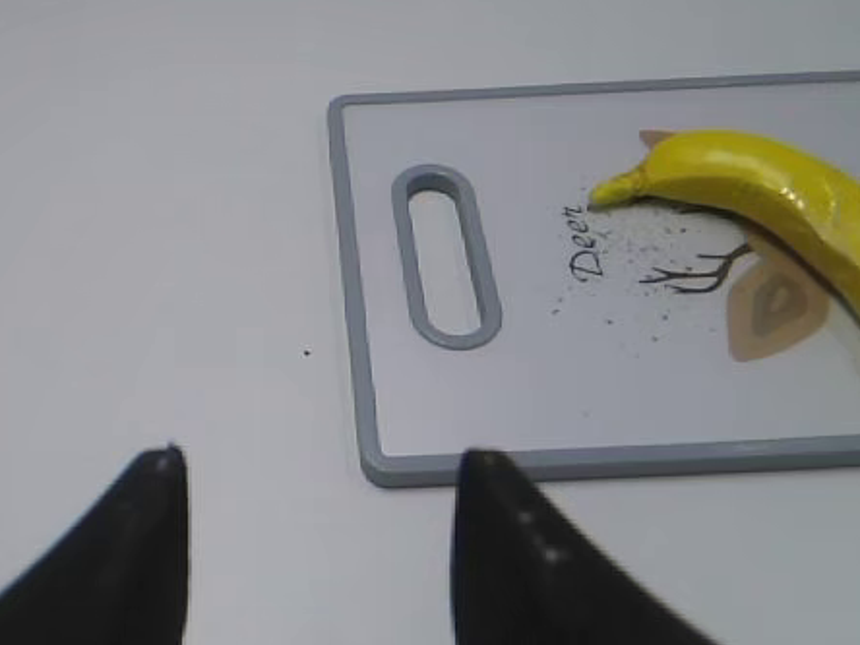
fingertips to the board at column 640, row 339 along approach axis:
27.6 cm
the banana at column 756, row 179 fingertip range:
38.5 cm
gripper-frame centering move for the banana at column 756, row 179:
20.2 cm to the right and 4.2 cm down
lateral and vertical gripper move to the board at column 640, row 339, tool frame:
14.2 cm to the right and 10.1 cm down
